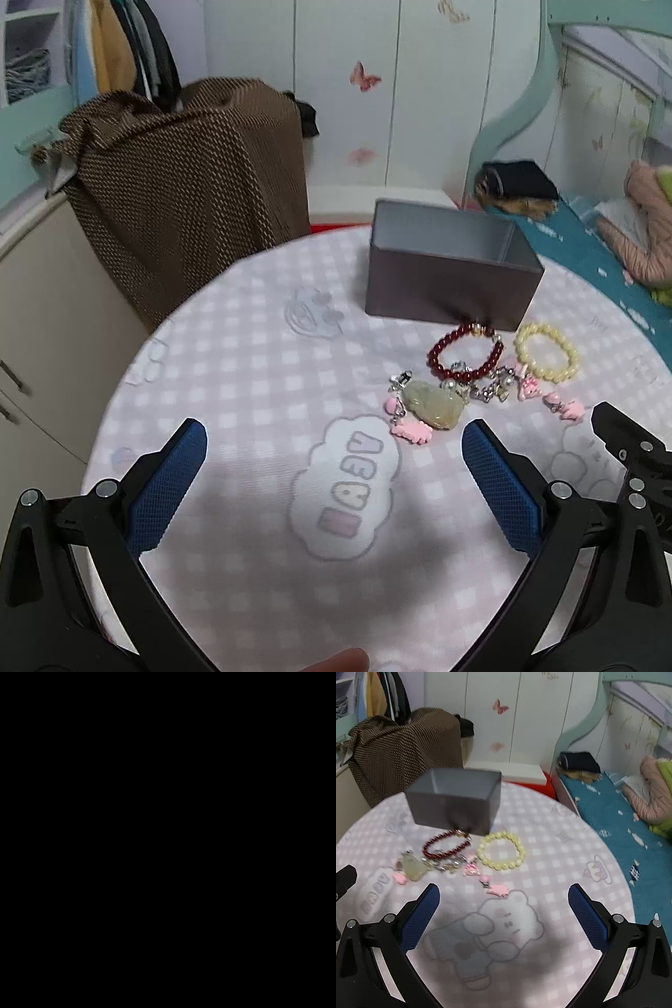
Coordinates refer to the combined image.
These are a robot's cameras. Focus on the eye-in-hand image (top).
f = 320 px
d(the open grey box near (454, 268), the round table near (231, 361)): 182 millimeters
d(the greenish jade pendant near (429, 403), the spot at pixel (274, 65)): 1311 millimeters
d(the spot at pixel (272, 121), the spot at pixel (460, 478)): 779 millimeters
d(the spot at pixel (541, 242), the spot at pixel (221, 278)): 1073 millimeters
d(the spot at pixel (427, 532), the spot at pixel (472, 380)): 117 millimeters
